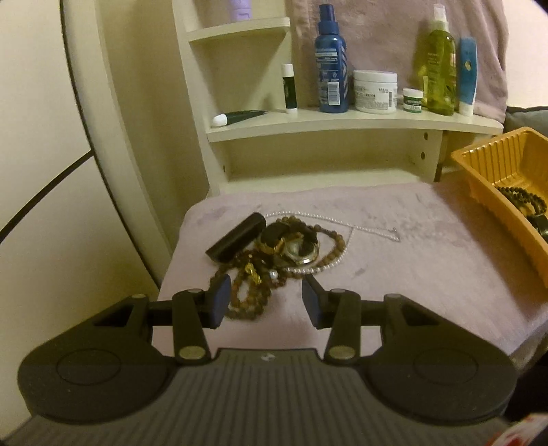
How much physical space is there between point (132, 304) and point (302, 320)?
13.5cm

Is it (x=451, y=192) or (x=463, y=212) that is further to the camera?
(x=451, y=192)

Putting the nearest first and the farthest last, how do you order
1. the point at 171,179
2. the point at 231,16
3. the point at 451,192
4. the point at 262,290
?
1. the point at 262,290
2. the point at 231,16
3. the point at 451,192
4. the point at 171,179

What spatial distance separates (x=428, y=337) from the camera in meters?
0.058

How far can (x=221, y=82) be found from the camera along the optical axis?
0.340 metres

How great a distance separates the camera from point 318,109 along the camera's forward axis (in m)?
0.336

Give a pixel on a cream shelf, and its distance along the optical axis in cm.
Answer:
(343, 127), 29.0 cm

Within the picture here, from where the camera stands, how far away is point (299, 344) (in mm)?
165

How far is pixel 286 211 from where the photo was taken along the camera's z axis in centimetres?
30.1

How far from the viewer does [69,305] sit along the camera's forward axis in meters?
0.263

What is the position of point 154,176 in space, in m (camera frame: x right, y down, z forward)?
(-0.207, -0.071, 0.433)

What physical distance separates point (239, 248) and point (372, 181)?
22.6 centimetres

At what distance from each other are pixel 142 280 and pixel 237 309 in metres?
0.375

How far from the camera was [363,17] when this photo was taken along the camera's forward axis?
262 millimetres

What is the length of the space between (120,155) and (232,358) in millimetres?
408

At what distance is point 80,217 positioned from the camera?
31.2cm

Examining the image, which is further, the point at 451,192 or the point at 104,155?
the point at 104,155

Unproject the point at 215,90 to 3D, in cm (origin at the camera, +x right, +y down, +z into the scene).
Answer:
(-7.7, -18.2, 33.9)
